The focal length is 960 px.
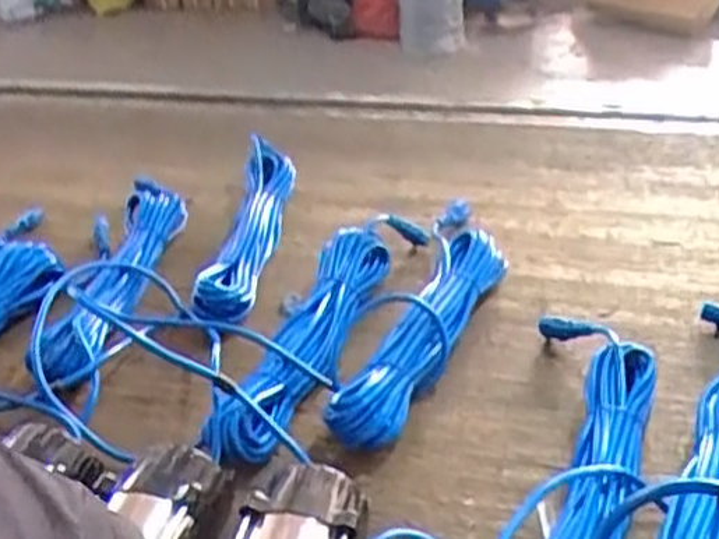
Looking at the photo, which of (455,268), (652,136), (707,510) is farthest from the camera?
(652,136)

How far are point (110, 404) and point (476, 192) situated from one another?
60.1 cm

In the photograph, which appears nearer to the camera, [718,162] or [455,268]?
[455,268]

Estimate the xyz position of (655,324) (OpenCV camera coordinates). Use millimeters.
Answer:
(319, 59, 1027)

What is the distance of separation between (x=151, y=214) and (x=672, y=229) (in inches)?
25.94

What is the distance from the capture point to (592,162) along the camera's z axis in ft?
4.555

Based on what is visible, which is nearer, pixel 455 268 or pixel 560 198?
pixel 455 268

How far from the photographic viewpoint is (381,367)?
915 mm

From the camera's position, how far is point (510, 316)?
3.482 feet

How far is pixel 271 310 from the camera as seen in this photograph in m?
1.111

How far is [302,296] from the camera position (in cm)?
108.4

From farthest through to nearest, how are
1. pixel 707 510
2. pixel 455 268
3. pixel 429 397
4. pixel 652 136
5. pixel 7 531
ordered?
pixel 652 136
pixel 455 268
pixel 429 397
pixel 707 510
pixel 7 531

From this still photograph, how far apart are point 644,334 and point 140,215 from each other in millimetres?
650

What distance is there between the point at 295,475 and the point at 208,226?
0.752m

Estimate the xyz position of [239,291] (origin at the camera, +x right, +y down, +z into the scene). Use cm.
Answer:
(-13.5, 2.4, 108.3)

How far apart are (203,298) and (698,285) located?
571 millimetres

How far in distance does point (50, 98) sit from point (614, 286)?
113.9 cm

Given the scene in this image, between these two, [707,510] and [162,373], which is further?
[162,373]

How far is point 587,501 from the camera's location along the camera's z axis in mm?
763

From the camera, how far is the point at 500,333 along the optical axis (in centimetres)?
103.9

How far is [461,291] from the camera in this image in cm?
104.2

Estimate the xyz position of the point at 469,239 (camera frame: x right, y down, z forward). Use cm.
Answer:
(12.7, -3.5, 110.1)

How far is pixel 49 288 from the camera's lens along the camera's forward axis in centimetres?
114.6
